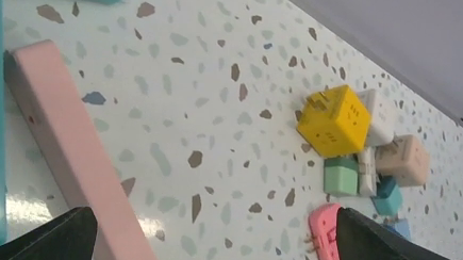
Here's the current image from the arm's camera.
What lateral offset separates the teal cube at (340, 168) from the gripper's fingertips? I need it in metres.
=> 0.138m to the right, roughly.
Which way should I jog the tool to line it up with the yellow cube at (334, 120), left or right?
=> Right, no doubt.
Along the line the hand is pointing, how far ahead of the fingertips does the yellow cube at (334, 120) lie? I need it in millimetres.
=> 250mm forward.
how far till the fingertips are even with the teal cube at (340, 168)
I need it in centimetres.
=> Around 24.1cm to go.
